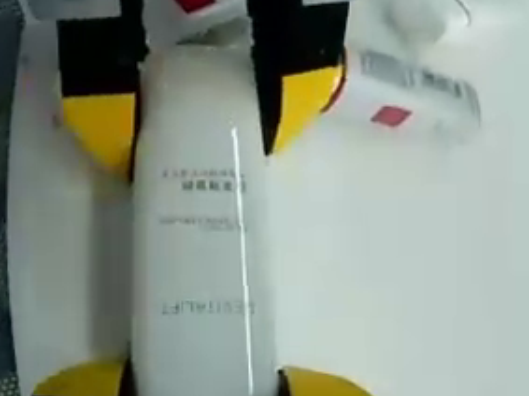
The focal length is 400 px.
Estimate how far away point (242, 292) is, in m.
0.097
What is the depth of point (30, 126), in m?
0.145
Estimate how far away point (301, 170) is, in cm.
15.8
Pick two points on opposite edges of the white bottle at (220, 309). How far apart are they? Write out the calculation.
Physical span: about 3.5 cm
Endpoints: (133, 315), (269, 307)
Span in pixels = sqrt((269 - 133)^2 + (315 - 307)^2) = 136 px
